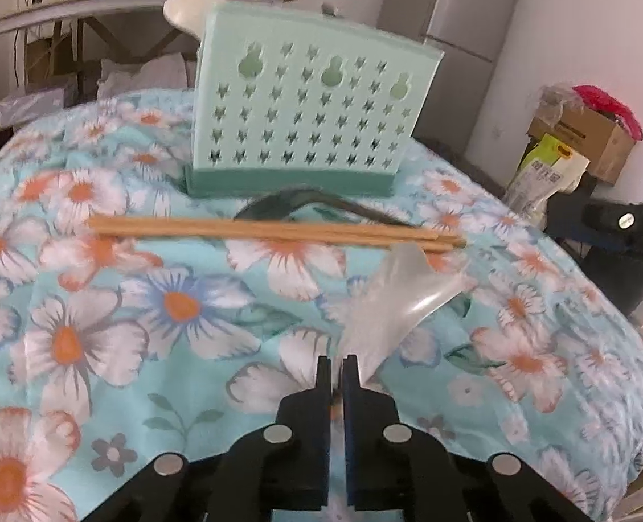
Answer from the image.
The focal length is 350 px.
- Who is nearer to the camera, the spot at pixel (266, 136) or the spot at pixel (355, 276)?
= spot at pixel (355, 276)
- When you look at this photo, can you tell me which of the two, the spot at pixel (374, 116) or the spot at pixel (149, 258), is positioned farther away from the camera that took it?
= spot at pixel (374, 116)
- What depth does the camera see the spot at pixel (494, 255) at? Report lengths in inches. Roughly is fine.
= 10
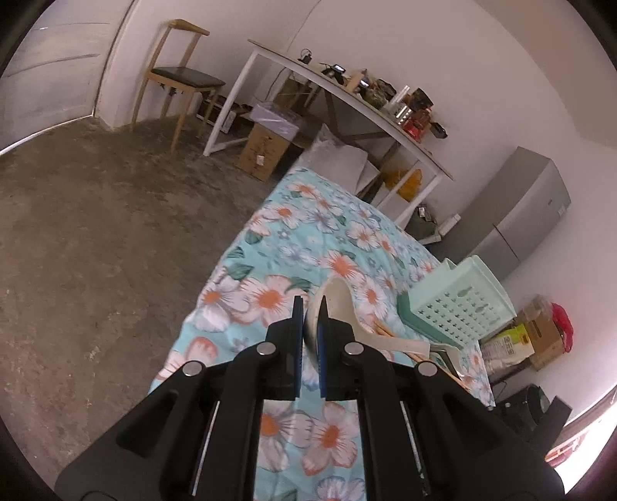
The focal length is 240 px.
- Who is nearer to the camera, the spot at pixel (375, 234) or the spot at pixel (475, 167)?
= spot at pixel (375, 234)
- When you look at this photo, can you tell me which of the two, the spot at pixel (187, 241) or the spot at pixel (195, 131), is positioned farther away from the camera that took it?
= spot at pixel (195, 131)
- What depth does the camera see the spot at pixel (125, 307) at? Report lengths in inches. Roughly is fine.
= 20
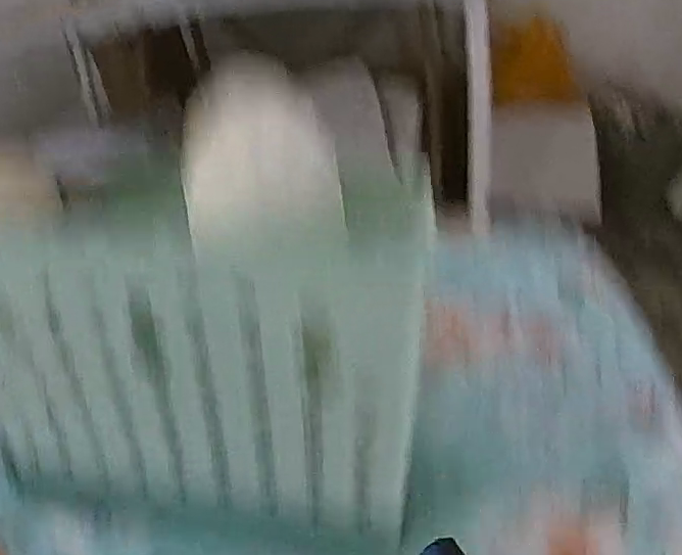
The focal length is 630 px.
- Who is nearer to the camera, the spot at pixel (601, 344) or the spot at pixel (478, 232)?
= spot at pixel (601, 344)
- When you look at this photo, can you tell me which of the two, the spot at pixel (502, 114) or the spot at pixel (62, 412), is positioned farther away from the camera that took it?
= spot at pixel (502, 114)
- What depth does the camera see the spot at pixel (156, 369) at? Report lengths in inches. Roughly is fine.
= 8
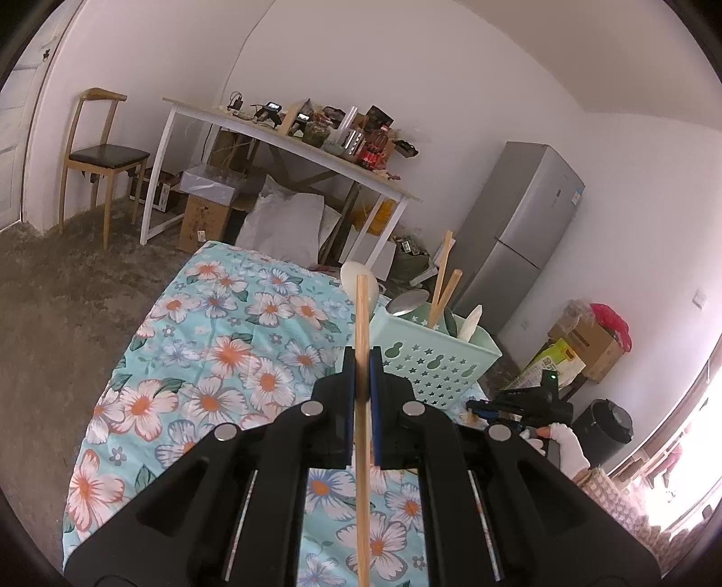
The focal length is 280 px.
- Who is nearer to the camera, the spot at pixel (585, 325) or the spot at pixel (474, 131)?
= spot at pixel (585, 325)
- When you look at this photo, can you tell me which of the two, the spot at pixel (453, 369) or the spot at pixel (332, 345), is positioned farther away from the camera that took it?
= spot at pixel (332, 345)
- What depth does the camera see the spot at pixel (194, 389) at? Report lengths in inches. Roughly is fine.
= 8
